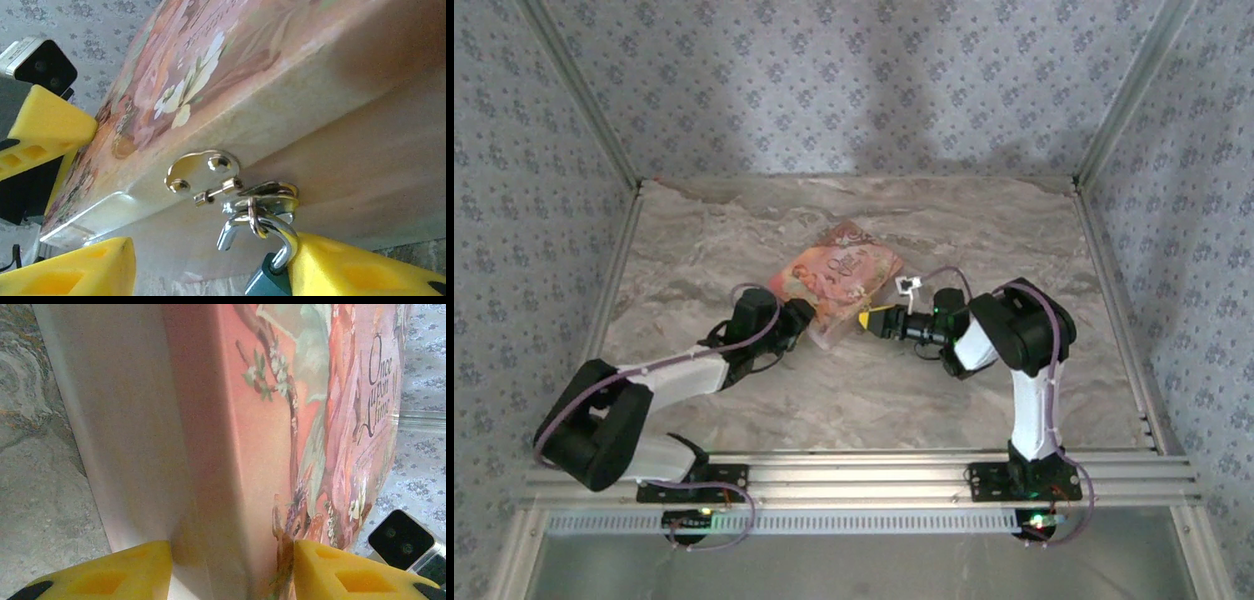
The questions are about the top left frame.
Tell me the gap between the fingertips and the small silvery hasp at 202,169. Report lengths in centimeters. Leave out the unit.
3.3
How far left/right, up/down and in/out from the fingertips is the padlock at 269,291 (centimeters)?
right 1.7 / down 0.7 / back 0.9
